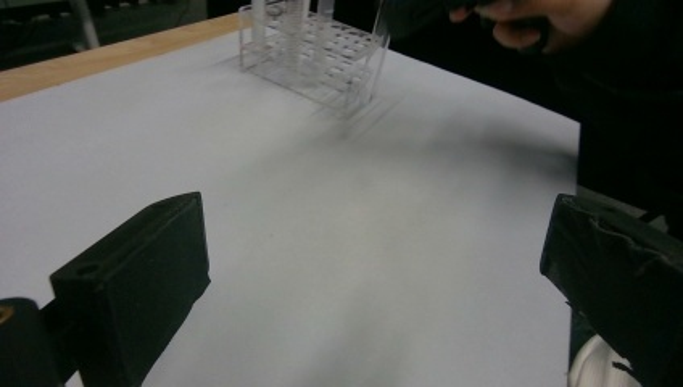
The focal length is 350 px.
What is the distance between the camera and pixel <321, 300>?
0.228 meters.

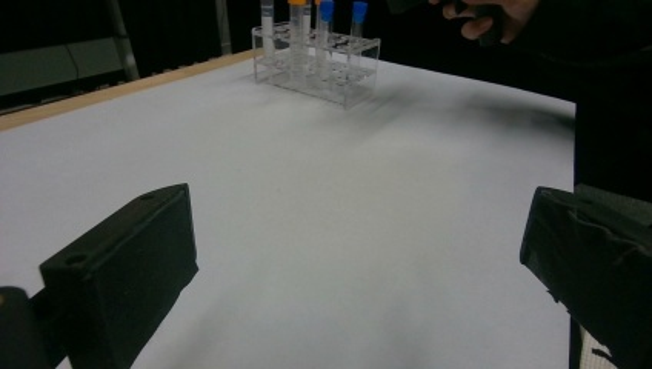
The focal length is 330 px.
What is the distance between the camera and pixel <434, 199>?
0.279 meters.

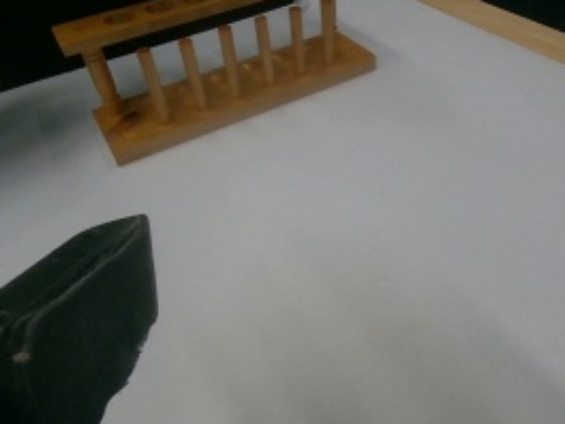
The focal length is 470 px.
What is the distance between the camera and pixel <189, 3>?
0.357 meters.

